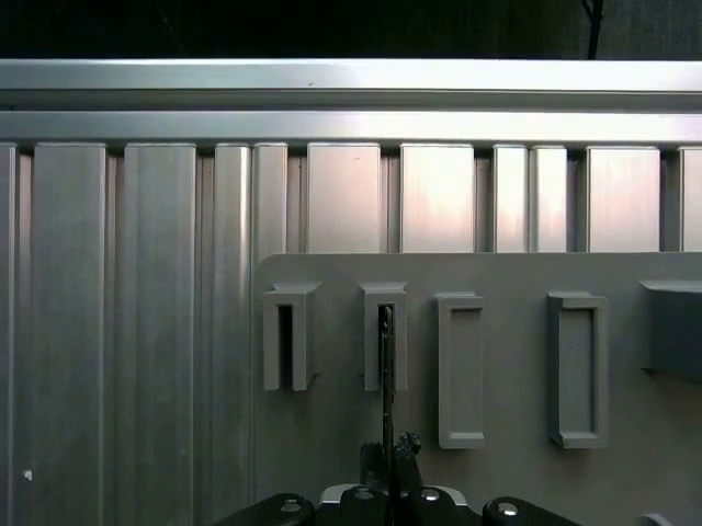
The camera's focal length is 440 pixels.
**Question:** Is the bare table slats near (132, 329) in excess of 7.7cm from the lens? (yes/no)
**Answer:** yes

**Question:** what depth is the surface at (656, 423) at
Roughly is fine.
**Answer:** Depth: 18cm.

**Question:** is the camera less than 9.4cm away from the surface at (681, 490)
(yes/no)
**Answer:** no

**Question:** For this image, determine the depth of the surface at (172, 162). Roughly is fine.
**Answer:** I'd estimate 18cm.

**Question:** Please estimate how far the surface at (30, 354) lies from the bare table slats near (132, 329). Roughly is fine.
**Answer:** Looks like 5cm.

